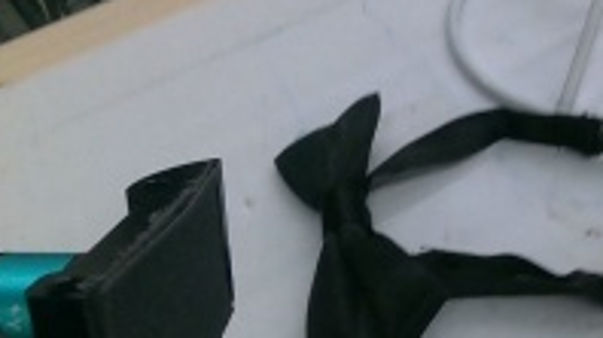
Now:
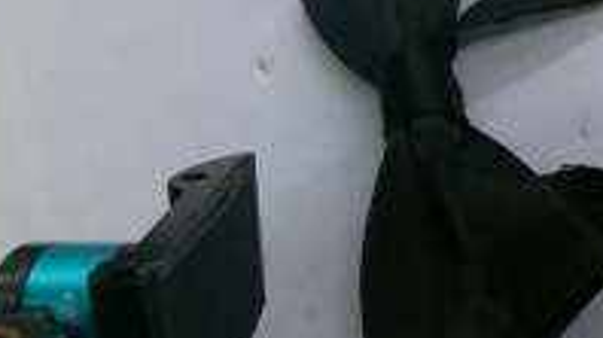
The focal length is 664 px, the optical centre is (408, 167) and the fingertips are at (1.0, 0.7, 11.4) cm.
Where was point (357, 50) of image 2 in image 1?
[309, 189]
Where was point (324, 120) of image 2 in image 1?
[286, 235]
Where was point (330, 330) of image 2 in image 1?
out of view
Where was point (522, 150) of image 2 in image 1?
[402, 242]
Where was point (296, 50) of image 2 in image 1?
[270, 193]
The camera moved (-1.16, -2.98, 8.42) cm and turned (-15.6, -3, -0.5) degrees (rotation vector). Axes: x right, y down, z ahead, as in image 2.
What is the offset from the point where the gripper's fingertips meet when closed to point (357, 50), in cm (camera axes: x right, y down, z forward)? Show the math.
Match in image 1: (309, 189)
Lens distortion: small
With the camera's turn undone = (309, 189) rotated by (15.6, 3, 0.5) degrees = (343, 5)
Disparity in y = 5 - 50 = -45 px
Pixels from centre = 5 - 167 = -162 px
Depth = (focal length * move down - pixels from centre * move ahead) / disparity = (664 * (-2.98) - (-162) * 8.42) / (-45) = (-1978.72 - (-1364.04)) / (-45) = -614.68 / (-45) = 13.7 cm
Right of the camera = (x - centre x) * depth / focal length = (357 - 408) * 13.7 / 664 = -1.1 cm
Down from the camera = (y - centre y) * depth / focal length = (50 - 167) * 13.7 / 664 = -2.4 cm
From the fingertips = (right, down, depth) - fingertips = (-1.1, -2.4, 13.7) - (1.0, 0.7, 11.4) = (-2.1, -3.1, 2.3) cm
Between the fingers? no
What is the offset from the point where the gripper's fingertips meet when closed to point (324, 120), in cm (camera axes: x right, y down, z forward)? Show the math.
Match in image 1: (286, 235)
Lens distortion: small
With the camera's turn undone = (286, 235) rotated by (15.6, 3, 0.5) degrees = (321, 52)
Disparity in y = 52 - 120 = -68 px
Pixels from centre = 52 - 167 = -115 px
Depth = (focal length * move down - pixels from centre * move ahead) / disparity = (664 * (-2.98) - (-115) * 8.42) / (-68) = (-1978.72 - (-968.3)) / (-68) = -1010.42 / (-68) = 14.9 cm
Right of the camera = (x - centre x) * depth / focal length = (324 - 408) * 14.9 / 664 = -1.9 cm
Down from the camera = (y - centre y) * depth / focal length = (120 - 167) * 14.9 / 664 = -1.1 cm
From the fingertips = (right, down, depth) - fingertips = (-1.9, -1.1, 14.9) - (1.0, 0.7, 11.4) = (-2.9, -1.8, 3.5) cm
Between the fingers? no
